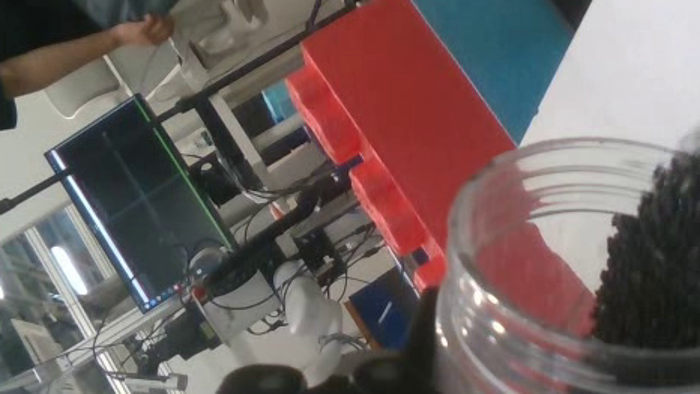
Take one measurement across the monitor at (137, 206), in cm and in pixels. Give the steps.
Physical size ≈ 27.2 cm
Endpoints: (94, 235), (188, 174)
Size in pixels = √((188 − 94)² + (235 − 174)²) = 112 px
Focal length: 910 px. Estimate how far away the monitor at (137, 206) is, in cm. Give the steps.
Distance from the camera = focal length × physical size / size in pixels = 910 × 27.2 / 112 = 221.0 cm
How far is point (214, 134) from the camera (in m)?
2.234
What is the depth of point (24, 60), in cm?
192.4
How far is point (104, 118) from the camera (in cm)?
234.2
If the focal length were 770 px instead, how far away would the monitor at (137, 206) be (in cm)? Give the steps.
Distance from the camera = focal length × physical size / size in pixels = 770 × 27.2 / 112 = 187.0 cm
